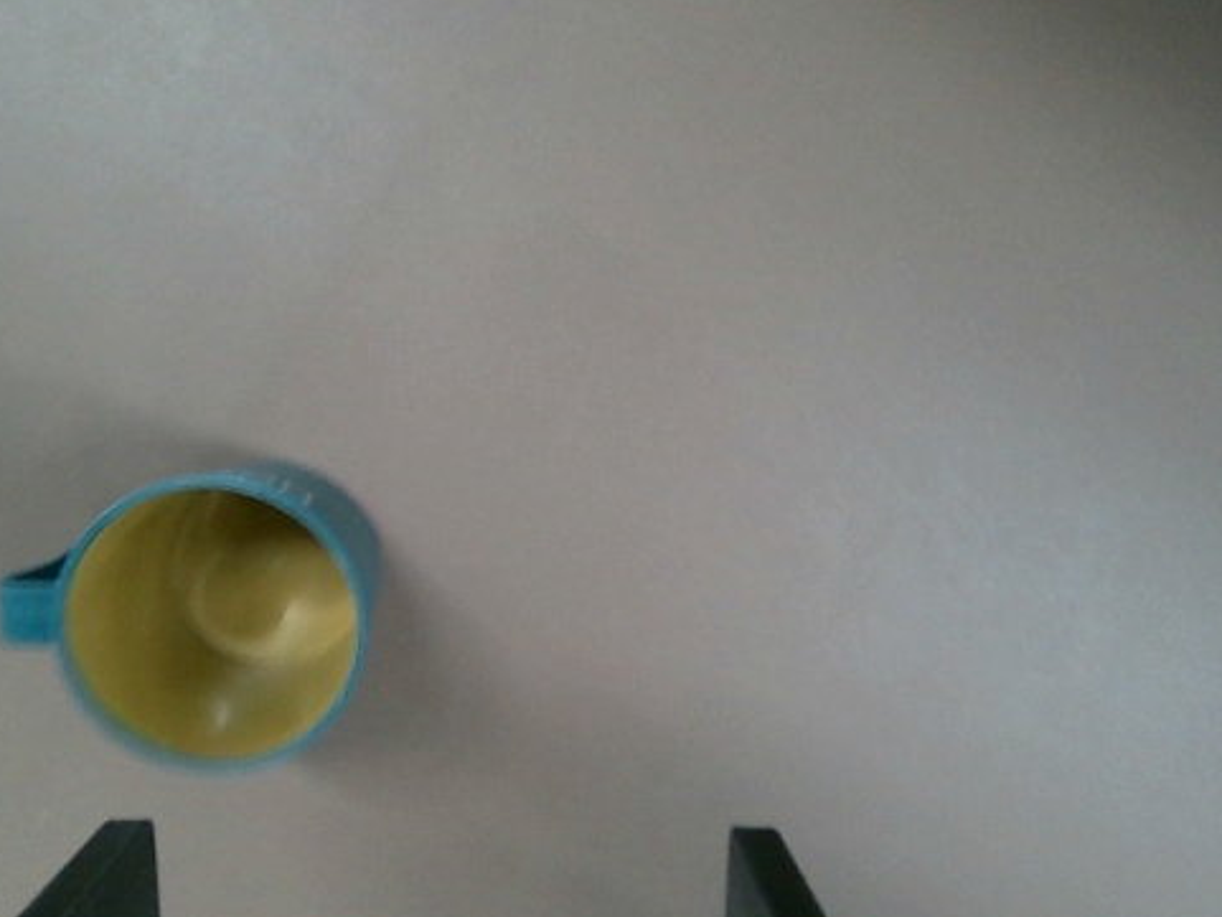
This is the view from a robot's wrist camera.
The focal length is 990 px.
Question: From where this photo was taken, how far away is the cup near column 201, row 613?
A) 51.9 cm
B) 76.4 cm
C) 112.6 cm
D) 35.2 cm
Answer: D)

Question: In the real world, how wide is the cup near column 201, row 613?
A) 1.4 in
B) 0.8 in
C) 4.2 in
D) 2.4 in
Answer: C)

